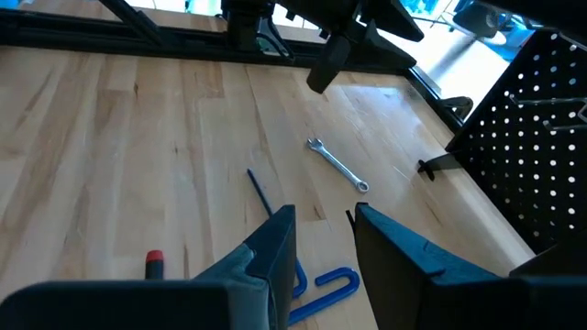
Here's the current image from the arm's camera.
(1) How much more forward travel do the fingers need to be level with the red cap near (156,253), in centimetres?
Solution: around 12.3 centimetres
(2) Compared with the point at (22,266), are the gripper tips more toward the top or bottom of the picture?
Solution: top
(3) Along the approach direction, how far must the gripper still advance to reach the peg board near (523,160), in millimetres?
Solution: around 256 millimetres
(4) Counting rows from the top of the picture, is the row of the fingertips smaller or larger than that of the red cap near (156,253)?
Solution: smaller
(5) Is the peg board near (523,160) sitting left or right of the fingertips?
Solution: right
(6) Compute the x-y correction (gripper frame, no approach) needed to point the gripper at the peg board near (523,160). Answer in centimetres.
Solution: right by 27.3 centimetres, then down by 7.0 centimetres
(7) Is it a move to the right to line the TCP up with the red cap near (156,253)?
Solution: no
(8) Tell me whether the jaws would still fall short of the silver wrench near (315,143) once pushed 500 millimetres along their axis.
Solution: no
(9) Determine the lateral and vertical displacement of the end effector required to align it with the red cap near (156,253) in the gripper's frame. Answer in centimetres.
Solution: left by 13.8 centimetres, then down by 11.1 centimetres
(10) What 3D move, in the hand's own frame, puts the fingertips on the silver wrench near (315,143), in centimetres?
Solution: right by 1.1 centimetres, then down by 6.5 centimetres, then forward by 31.6 centimetres
